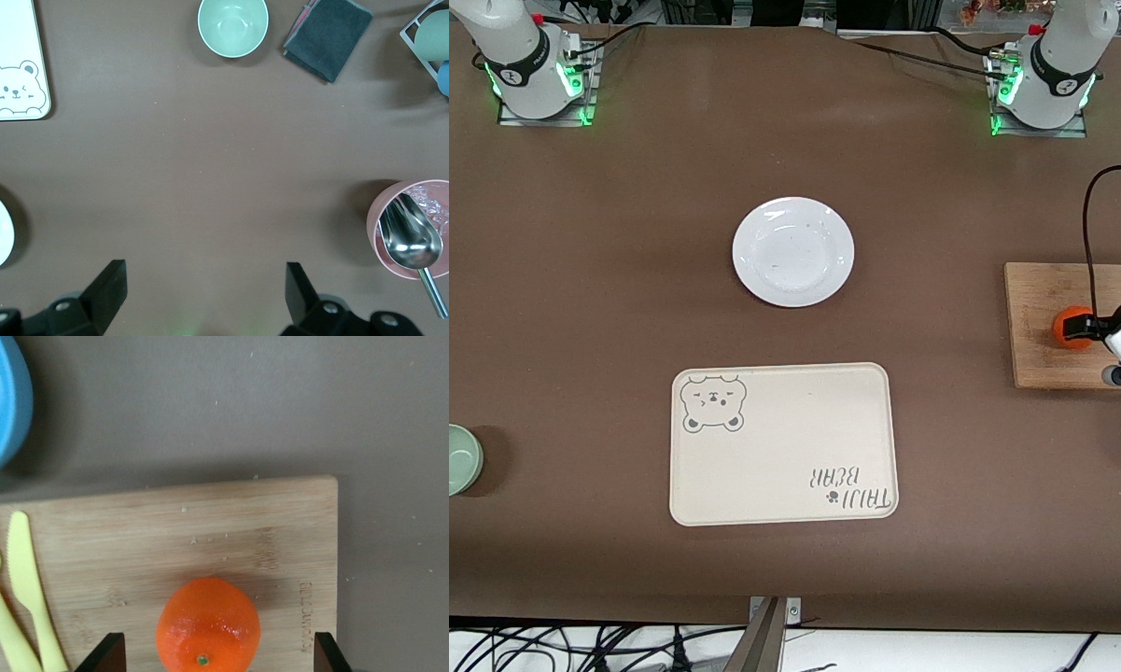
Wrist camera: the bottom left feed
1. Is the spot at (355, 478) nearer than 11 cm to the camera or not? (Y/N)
N
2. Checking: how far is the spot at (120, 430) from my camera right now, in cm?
23.8 cm
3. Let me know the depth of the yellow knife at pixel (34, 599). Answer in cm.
25.2 cm
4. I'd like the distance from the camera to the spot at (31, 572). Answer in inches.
9.7 in
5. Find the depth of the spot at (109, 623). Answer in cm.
26.1 cm
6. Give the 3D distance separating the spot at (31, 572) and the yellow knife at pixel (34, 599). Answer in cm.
2.2 cm
